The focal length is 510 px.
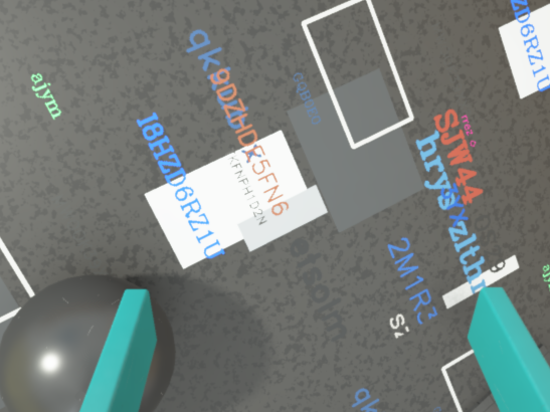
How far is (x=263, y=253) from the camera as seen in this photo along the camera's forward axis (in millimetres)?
275

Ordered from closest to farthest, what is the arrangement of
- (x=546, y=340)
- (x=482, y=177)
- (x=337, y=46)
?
(x=337, y=46) < (x=482, y=177) < (x=546, y=340)

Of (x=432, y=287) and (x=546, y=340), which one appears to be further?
(x=546, y=340)

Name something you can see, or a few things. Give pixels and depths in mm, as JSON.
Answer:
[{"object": "ball", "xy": [69, 353], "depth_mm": 191}]

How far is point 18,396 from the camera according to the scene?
193 millimetres

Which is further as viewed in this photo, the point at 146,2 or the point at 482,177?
the point at 482,177

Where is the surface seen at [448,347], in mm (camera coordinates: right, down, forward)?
(106, 86, 309)

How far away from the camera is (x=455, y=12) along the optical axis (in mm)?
285

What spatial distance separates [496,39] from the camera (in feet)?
0.960

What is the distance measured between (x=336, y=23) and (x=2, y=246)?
0.651ft

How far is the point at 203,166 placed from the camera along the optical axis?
0.263 m

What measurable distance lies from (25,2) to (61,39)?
0.068 feet

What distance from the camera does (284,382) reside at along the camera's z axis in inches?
11.29

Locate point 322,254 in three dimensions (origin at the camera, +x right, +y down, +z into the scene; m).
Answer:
(0.026, 0.027, 0.283)

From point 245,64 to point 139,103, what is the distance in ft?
0.184

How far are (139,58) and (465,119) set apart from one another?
0.593 feet

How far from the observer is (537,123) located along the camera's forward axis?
0.305m

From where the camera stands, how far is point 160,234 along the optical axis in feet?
0.858
